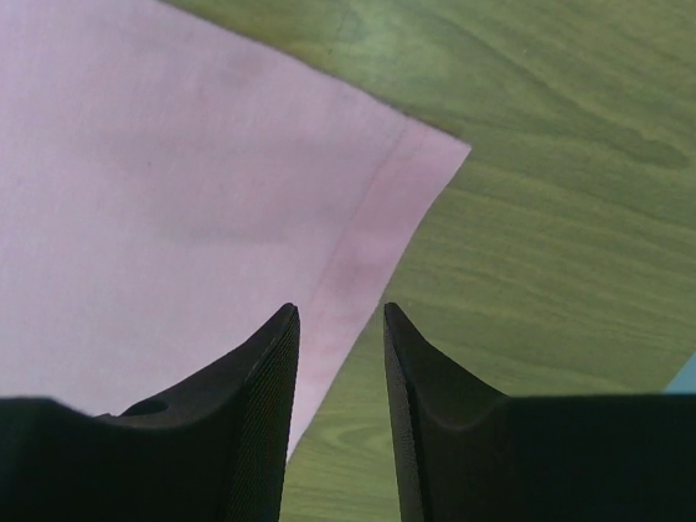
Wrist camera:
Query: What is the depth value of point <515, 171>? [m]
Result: 0.176
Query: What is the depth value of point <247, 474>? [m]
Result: 0.083
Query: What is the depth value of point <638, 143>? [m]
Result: 0.177
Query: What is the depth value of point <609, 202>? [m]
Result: 0.188
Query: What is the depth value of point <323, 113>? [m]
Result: 0.158
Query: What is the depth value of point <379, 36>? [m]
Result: 0.149
